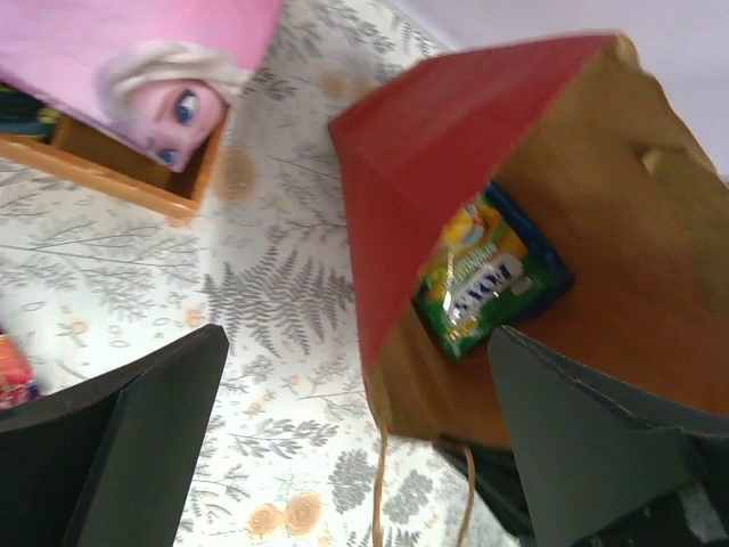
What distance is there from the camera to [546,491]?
0.348 feet

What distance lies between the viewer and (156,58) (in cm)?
25.2

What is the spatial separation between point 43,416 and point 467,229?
1.332 ft

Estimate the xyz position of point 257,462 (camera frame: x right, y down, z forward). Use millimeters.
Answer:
(-96, 159, 384)

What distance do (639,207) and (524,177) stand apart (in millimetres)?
99

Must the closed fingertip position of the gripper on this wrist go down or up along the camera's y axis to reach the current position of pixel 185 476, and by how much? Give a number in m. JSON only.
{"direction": "down", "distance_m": 0.034}

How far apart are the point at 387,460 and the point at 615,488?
431 mm

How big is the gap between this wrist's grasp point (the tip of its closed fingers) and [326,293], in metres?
0.280

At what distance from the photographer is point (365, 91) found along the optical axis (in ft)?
1.484

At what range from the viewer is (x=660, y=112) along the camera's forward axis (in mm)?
222

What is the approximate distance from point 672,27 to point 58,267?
0.601 metres

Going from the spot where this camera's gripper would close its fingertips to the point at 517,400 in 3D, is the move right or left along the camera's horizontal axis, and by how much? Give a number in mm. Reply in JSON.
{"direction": "right", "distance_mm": 47}

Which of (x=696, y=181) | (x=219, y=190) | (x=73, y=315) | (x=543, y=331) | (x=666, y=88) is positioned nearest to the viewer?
(x=696, y=181)

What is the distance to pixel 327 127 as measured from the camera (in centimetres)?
42.4

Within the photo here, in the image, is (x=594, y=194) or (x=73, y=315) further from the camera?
(x=594, y=194)

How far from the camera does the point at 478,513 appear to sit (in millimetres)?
576

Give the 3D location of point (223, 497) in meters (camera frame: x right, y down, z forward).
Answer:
(-0.120, 0.181, 0.366)

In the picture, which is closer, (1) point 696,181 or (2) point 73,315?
(1) point 696,181

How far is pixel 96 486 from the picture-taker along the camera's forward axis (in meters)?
0.079

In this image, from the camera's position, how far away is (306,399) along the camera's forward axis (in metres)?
0.414

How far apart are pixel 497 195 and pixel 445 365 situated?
0.175 meters

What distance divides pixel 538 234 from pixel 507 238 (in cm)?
3.0

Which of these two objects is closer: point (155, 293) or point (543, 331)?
point (155, 293)

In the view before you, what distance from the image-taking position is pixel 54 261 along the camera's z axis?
0.960 feet

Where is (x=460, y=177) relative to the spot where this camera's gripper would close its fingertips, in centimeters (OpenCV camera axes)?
(4.5, -6.4, 4.6)

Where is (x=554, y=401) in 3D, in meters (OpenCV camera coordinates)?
(0.043, 0.028, 0.102)

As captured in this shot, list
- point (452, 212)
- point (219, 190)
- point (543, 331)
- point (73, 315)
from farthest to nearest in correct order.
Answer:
1. point (543, 331)
2. point (219, 190)
3. point (73, 315)
4. point (452, 212)
